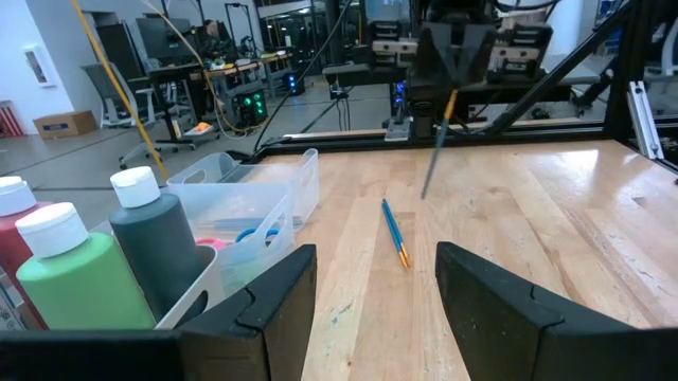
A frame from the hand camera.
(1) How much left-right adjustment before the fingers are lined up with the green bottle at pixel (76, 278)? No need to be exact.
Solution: 16cm left
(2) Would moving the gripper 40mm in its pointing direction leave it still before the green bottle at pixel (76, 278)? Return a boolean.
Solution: true
